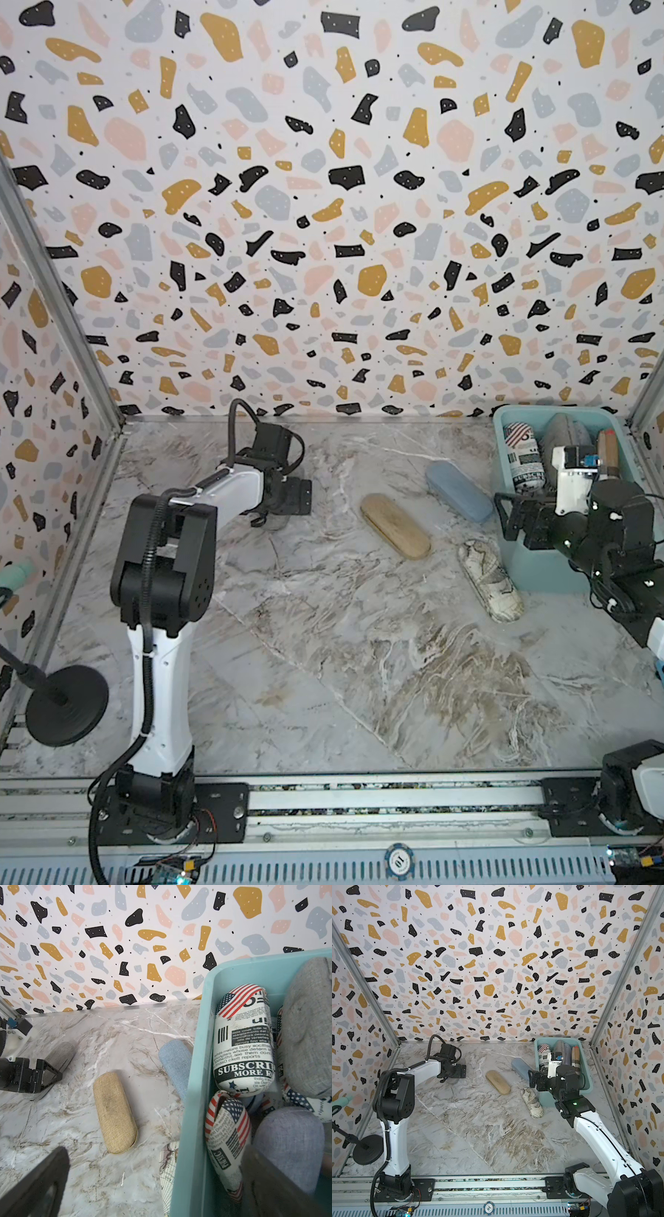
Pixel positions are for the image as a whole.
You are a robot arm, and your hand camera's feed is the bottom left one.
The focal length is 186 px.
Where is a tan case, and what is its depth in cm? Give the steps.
Position in the image: (115, 1111)
Endpoints: (101, 1075), (126, 1150)
Span in pixels = √((126 - 101)² + (1150 - 1075)²) = 79 px
Physical span ≈ 15.5 cm
Distance from the camera = focal length × physical span / span in pixels = 186 × 15.5 / 79 = 36.5 cm
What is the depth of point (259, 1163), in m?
0.080
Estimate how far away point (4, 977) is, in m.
0.636
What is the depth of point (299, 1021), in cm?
18.7
